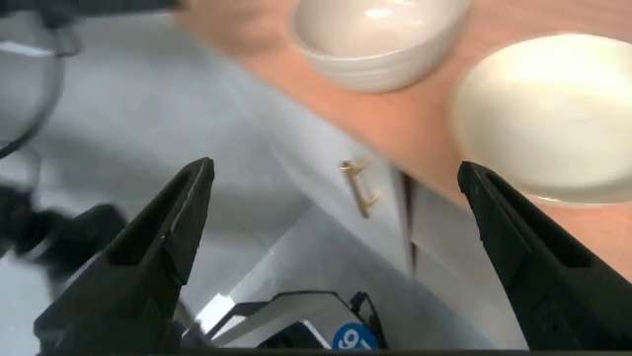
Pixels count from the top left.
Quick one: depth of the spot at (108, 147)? 66.1 cm
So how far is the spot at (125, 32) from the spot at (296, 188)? 67.2 cm
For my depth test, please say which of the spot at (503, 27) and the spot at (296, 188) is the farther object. The spot at (296, 188)
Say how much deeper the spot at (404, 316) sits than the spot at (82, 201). 20.9 cm
